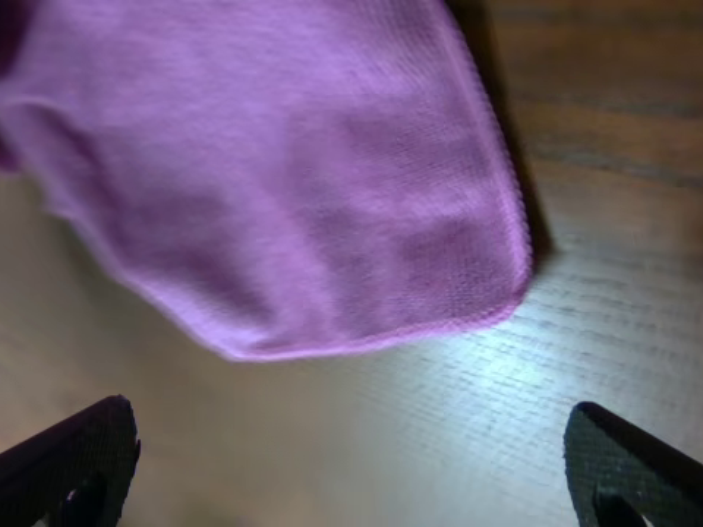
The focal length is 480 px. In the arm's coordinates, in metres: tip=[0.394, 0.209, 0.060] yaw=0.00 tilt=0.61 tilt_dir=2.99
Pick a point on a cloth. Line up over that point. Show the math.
Cloth: at (257, 141)
Spot straight below the gripper: (460, 325)
Offset right in the image ≈ -0.084 m
Offset up in the image ≈ 0.047 m
Image right, in the arm's axes = (cos(yaw), sin(yaw)) = (cos(0.00), sin(0.00)) = (1.000, 0.000)
Image up, in the arm's axes = (-sin(yaw), cos(yaw)) = (0.000, 1.000)
Move = offset right × image right + offset up × image up = -0.084 × (1.000, 0.000) + 0.047 × (0.000, 1.000) = (-0.084, 0.047) m
Goal = tip + move = (0.394, 0.209) + (-0.084, 0.047) = (0.310, 0.256) m
Distance to move = √((-0.084)² + 0.047²) = 0.096 m
Lined up already (within 0.02 m)? 0.096 ≥ 0.02, so no
